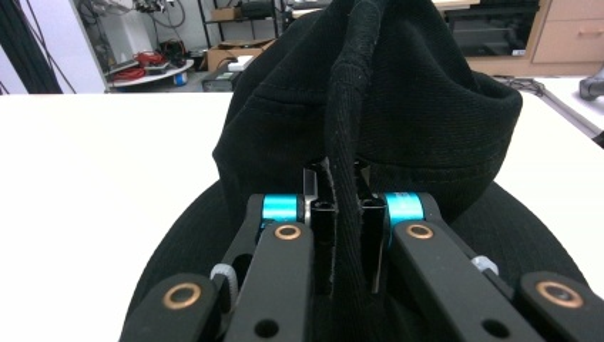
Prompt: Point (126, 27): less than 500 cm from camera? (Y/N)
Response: Y.

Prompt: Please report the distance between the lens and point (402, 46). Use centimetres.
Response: Somewhere near 11.3 cm.

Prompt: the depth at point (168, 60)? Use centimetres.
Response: Its depth is about 276.9 cm.

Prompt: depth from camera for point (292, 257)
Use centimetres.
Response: Its depth is about 6.4 cm.

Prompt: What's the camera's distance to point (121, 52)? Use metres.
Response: It's roughly 2.697 m from the lens.

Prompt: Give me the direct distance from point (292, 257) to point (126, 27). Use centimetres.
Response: About 314.4 cm, straight-line.

